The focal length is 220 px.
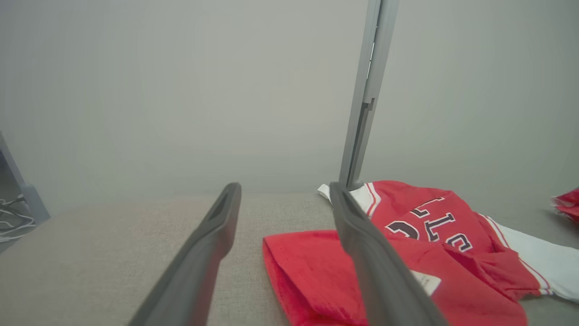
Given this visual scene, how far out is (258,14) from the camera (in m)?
0.457

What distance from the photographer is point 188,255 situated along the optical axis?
0.219 feet

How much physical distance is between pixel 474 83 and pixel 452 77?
7.1cm

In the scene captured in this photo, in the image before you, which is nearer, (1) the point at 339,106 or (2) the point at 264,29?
(2) the point at 264,29

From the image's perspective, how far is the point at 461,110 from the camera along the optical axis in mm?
617

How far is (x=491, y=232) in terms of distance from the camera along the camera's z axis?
284 millimetres

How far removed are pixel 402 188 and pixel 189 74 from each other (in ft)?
1.575

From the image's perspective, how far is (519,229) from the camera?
0.330 meters

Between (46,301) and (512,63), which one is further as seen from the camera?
(512,63)

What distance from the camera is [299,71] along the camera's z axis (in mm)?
521

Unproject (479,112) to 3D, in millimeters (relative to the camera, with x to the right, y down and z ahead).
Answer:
(548, -132, 623)

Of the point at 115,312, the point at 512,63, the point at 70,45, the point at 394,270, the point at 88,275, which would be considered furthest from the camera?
the point at 512,63

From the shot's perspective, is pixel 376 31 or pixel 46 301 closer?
pixel 46 301

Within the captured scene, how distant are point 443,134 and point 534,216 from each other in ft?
1.065

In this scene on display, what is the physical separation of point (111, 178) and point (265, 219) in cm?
45.1

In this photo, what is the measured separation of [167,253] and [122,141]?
364 millimetres

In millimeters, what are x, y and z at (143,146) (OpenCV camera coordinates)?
(-338, -28, 517)

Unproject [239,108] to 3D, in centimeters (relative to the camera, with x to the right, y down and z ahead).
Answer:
(-11.6, -11.6, 53.0)

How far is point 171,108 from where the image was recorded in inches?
19.49

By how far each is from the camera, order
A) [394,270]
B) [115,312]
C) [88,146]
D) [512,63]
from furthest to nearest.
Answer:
[512,63]
[88,146]
[115,312]
[394,270]

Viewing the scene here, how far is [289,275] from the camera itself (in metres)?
0.218

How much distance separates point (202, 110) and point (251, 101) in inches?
4.48

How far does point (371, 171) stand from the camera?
2.208 feet
